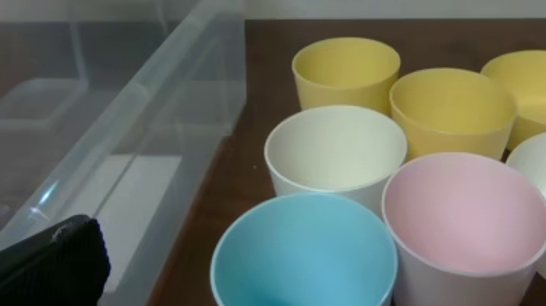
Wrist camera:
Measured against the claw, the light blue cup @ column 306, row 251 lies left.
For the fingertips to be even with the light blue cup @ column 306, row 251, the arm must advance 11.5 centimetres.
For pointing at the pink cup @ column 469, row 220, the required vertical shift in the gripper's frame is down.
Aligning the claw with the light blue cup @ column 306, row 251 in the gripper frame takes 1.2 centimetres left and 10.7 centimetres down.
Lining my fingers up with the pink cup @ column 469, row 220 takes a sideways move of 7.4 centimetres right.
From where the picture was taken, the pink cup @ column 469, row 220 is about 26.0 centimetres away.
